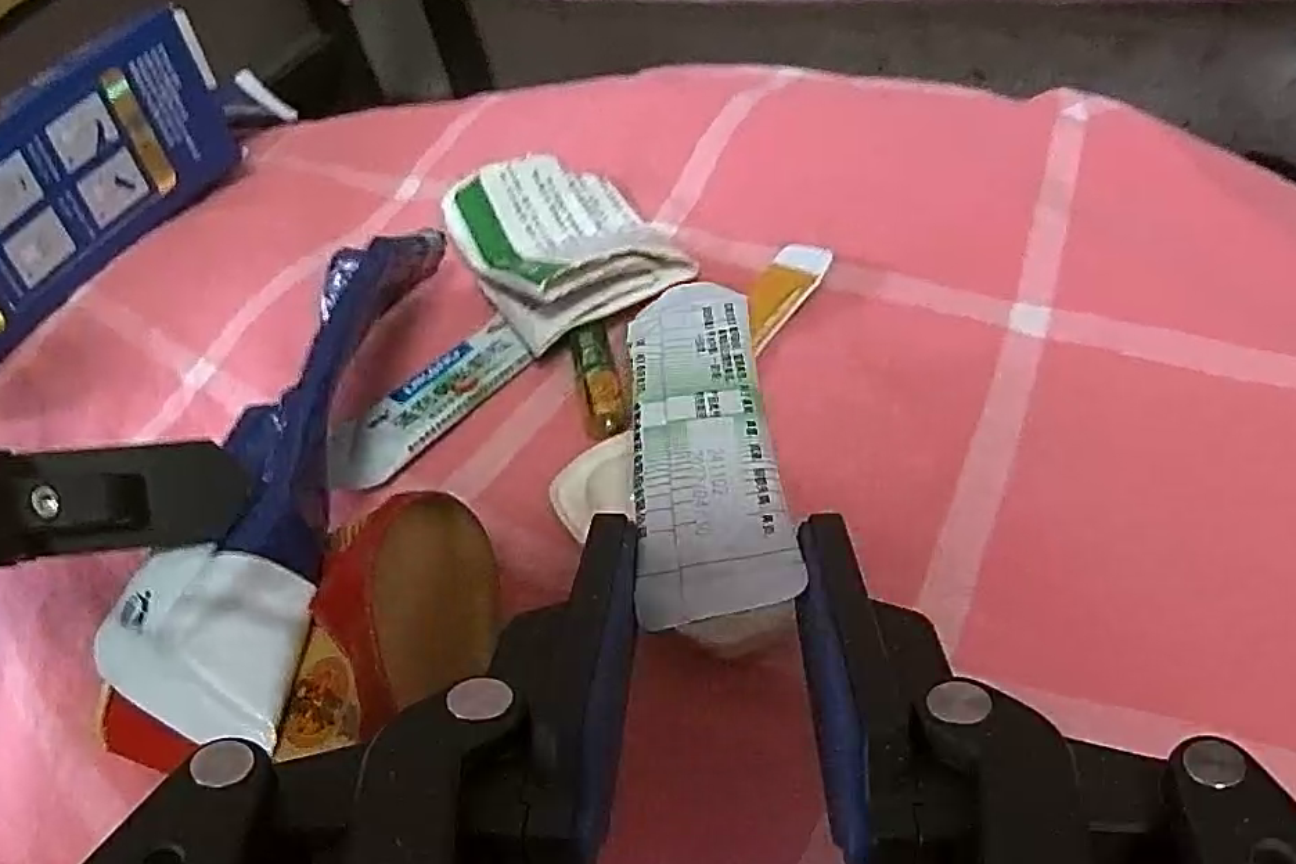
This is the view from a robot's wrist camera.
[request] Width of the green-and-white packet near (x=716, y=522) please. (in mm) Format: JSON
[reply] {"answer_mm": 21}
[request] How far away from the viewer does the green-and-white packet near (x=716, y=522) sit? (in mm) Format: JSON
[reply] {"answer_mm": 113}
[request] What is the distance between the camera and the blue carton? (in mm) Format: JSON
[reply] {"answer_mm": 260}
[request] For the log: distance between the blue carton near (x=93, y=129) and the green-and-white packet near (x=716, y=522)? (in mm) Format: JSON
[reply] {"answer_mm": 296}
